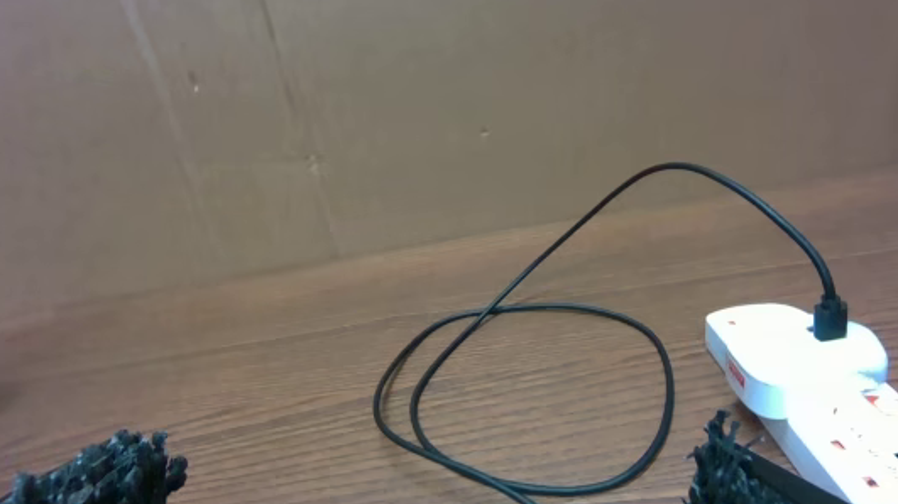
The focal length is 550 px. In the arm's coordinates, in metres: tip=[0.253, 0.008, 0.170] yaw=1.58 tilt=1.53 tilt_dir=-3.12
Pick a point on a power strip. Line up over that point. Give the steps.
Power strip: at (844, 410)
Going straight down, the gripper lands: below the image
Error right in the image: about 0.180 m
Error up in the image: about 0.145 m
Image right, in the arm's axes = (cos(yaw), sin(yaw)) = (cos(1.58), sin(1.58)) = (-0.009, 1.000)
Image up, in the arm's axes = (-sin(yaw), cos(yaw)) = (-1.000, -0.009)
Move = error right * image right + error up * image up = 0.180 * (-0.009, 1.000) + 0.145 * (-1.000, -0.009) = (-0.147, 0.179) m
New position = tip + move = (0.253, 0.008) + (-0.147, 0.179) = (0.106, 0.187) m
Length of the move = sqrt((-0.147)^2 + 0.179^2) = 0.232 m
Already lined up (within 0.02 m)? 0.232 >= 0.02, so no
